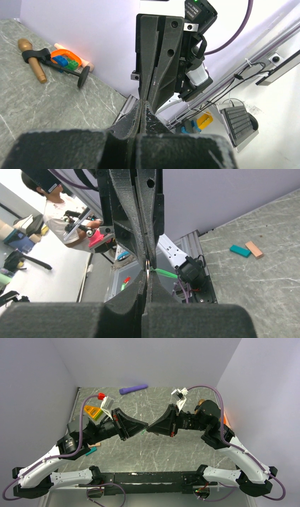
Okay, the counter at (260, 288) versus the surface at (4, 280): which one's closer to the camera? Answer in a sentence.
The nearer to the camera, of the counter at (260, 288) and the surface at (4, 280), is the counter at (260, 288).

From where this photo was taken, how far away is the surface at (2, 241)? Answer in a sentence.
Along the camera's viewing axis, the surface at (2, 241) is 2.365 m out.

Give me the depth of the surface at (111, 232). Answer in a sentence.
From the viewpoint of this photo, the surface at (111, 232) is 0.208 m away.

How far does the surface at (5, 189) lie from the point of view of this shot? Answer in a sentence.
In camera coordinates, the surface at (5, 189) has a depth of 2.568 m.

